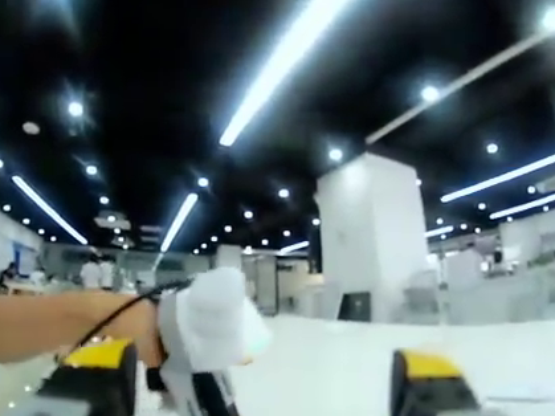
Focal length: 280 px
Is it the surface at column 205, row 213 or the surface at column 146, row 107 that's farther from the camera?

That's the surface at column 205, row 213.

For the surface at column 229, row 239 and the surface at column 93, row 176, which is farther from the camera?

I'd go with the surface at column 229, row 239.

Tell me the distance from the camera to the surface at column 29, row 215.

I'd say 4.11 meters.

Let me know the depth of the surface at column 309, row 247.

About 4.46 meters from the camera.

what depth is the surface at column 490, row 119 at

It's about 2.73 meters away.

